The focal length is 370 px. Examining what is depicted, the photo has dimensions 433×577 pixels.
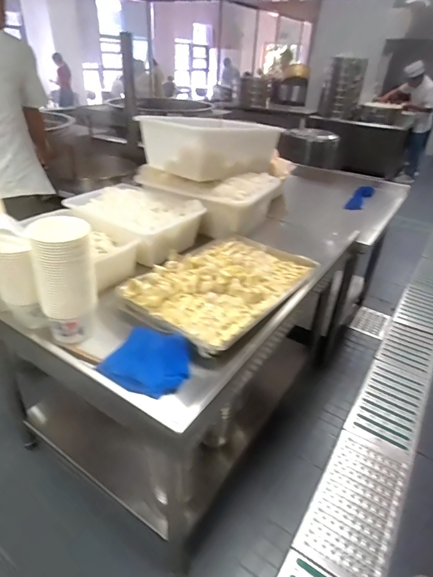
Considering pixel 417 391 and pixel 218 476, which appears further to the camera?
pixel 417 391

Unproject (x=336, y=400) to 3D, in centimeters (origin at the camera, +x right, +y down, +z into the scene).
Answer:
(58.1, 54.6, 179.1)

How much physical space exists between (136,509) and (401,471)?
1.050m

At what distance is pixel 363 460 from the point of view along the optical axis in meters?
1.544

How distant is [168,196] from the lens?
134.5cm

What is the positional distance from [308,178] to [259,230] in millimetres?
755

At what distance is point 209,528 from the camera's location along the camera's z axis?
1.290 metres

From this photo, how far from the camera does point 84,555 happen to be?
1.187 meters

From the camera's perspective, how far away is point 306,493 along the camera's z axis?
4.734 feet

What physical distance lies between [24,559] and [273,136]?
168.5 cm

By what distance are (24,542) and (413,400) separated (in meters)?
1.729

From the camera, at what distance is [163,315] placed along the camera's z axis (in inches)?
38.13

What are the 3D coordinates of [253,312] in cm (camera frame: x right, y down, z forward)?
(10.3, 6.7, 102.9)

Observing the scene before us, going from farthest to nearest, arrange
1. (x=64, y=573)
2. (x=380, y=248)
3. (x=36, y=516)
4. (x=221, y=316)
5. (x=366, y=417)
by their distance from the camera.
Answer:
(x=380, y=248) → (x=366, y=417) → (x=36, y=516) → (x=64, y=573) → (x=221, y=316)

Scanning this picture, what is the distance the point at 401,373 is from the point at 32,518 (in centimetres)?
178.3

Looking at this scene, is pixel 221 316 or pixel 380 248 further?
pixel 380 248

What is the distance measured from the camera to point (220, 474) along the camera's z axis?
51.14 inches

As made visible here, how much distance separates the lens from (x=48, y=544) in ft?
3.939

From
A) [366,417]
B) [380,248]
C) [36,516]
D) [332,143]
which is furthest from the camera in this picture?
[332,143]

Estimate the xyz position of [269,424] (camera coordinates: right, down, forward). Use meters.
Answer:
(0.232, 0.600, 1.630)

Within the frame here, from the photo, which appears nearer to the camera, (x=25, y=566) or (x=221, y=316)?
(x=221, y=316)

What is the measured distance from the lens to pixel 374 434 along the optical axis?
5.450 feet

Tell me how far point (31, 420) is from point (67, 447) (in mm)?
173
